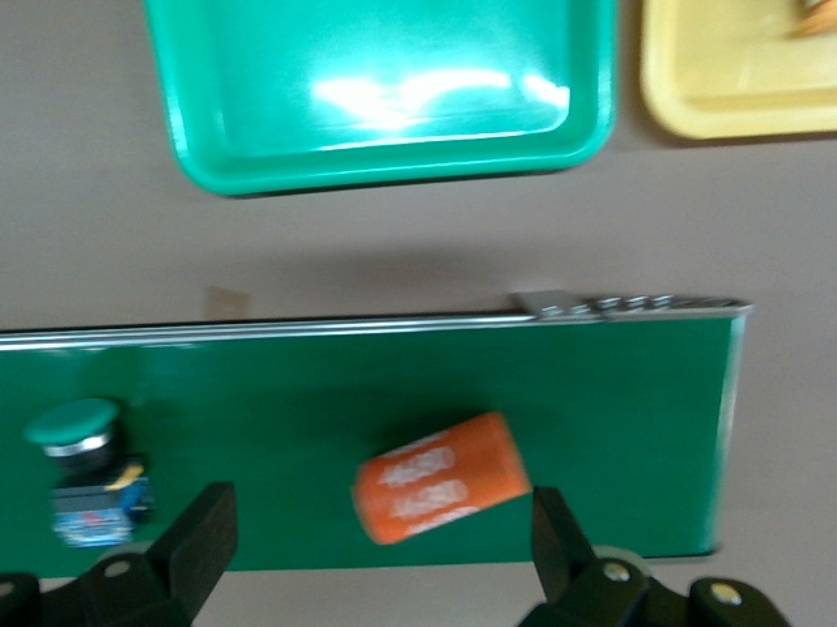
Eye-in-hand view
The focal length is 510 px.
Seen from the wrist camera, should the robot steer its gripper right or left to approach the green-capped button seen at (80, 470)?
left

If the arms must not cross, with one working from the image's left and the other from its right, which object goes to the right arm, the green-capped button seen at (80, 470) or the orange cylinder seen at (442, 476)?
the orange cylinder

